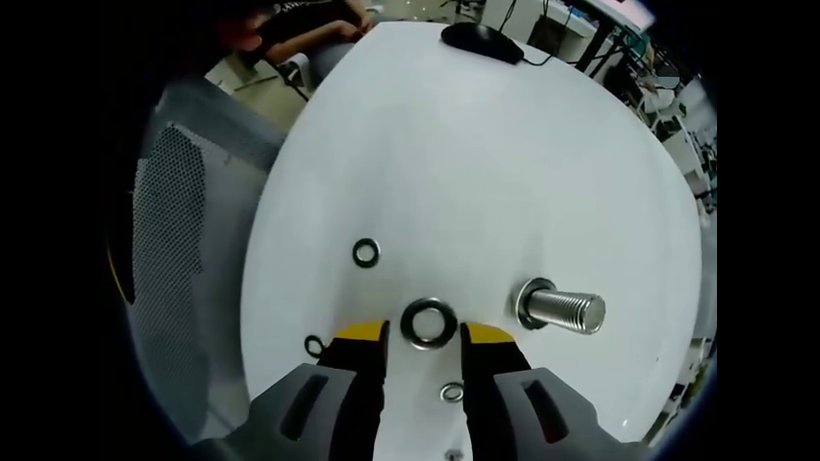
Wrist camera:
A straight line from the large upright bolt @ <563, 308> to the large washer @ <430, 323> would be 3.2 inches long.
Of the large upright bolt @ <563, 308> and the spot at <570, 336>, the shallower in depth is the large upright bolt @ <563, 308>.
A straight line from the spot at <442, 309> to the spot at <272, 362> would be 6.1 inches long.
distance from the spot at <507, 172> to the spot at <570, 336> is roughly 5.7 inches
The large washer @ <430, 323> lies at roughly 4.9 inches from the camera.
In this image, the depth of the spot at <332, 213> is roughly 5.4 inches.
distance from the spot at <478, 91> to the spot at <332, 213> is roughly 6.9 inches
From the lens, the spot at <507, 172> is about 5.5 inches away.
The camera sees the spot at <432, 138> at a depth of 5.8 inches.
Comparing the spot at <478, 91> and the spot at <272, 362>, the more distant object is the spot at <478, 91>.
